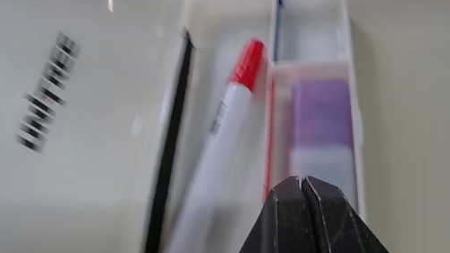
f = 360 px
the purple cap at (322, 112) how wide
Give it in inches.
around 0.9 inches
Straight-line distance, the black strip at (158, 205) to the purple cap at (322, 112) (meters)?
around 0.079 meters
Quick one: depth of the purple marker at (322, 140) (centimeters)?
around 14.3 centimeters
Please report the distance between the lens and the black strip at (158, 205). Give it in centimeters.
around 15.0 centimeters
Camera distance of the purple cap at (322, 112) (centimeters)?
around 15.0 centimeters
